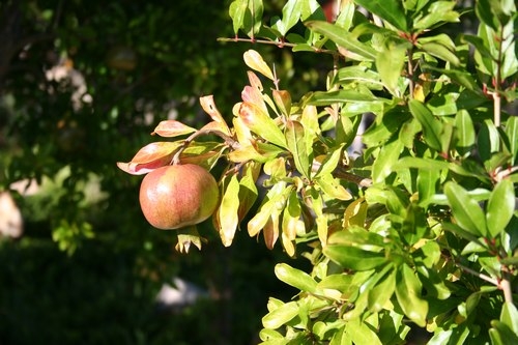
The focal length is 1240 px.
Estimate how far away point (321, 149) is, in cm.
118.6
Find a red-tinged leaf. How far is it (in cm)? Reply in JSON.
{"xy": [229, 211], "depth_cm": 112.6}
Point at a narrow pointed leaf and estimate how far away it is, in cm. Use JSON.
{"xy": [343, 38], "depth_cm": 101.4}
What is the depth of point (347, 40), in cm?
101.5
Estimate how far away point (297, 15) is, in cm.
116.5
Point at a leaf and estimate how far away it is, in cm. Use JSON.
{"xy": [339, 97], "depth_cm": 106.9}
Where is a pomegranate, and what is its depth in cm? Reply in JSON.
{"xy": [178, 196], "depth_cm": 111.9}
